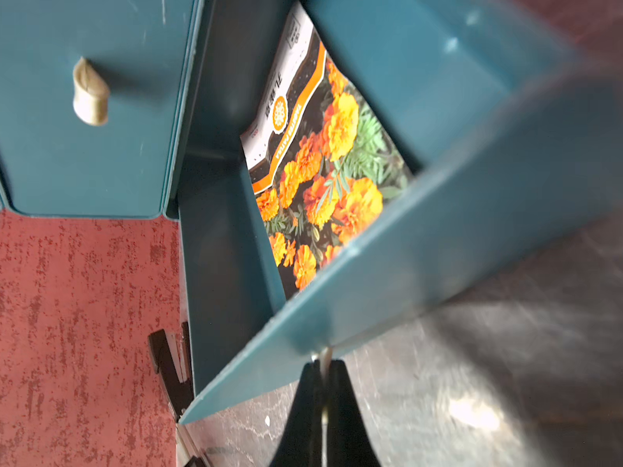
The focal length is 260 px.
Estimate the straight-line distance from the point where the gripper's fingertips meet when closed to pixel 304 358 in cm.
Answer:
1.6

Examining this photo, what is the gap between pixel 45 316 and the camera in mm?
512

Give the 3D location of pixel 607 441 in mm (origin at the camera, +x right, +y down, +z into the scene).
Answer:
(77, 50, 66)

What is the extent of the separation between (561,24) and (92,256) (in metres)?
0.731

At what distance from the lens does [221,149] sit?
213 mm

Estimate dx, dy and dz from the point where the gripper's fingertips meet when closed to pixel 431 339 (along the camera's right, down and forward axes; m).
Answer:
(0.044, -0.009, 0.009)

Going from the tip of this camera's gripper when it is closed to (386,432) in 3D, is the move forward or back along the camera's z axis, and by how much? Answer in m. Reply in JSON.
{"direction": "forward", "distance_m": 0.028}

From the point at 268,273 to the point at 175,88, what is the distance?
0.116 metres

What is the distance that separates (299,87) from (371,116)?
0.211 feet

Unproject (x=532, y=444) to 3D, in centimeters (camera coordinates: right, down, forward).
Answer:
(6.8, 6.0, 7.8)

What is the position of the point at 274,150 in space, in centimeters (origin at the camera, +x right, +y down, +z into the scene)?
(-2.4, -5.0, 17.1)

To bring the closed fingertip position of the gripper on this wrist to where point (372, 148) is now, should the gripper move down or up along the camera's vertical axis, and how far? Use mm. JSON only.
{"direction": "up", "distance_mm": 81}

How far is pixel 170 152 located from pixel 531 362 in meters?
0.185

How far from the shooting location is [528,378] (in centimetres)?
7.9

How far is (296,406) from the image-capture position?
0.241 feet

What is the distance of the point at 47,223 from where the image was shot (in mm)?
535

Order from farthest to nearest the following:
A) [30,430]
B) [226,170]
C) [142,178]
[30,430] → [226,170] → [142,178]

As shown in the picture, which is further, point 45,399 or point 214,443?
point 45,399

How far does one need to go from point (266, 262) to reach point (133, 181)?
0.309 ft

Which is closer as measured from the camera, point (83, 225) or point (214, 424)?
point (214, 424)

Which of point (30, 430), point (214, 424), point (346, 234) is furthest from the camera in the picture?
point (30, 430)

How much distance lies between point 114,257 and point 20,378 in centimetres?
23.1

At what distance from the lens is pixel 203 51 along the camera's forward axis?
119 mm

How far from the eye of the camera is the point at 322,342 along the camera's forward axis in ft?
0.327

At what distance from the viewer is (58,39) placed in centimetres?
10.0

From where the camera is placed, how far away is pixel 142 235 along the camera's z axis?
622mm

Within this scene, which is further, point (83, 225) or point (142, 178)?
point (83, 225)
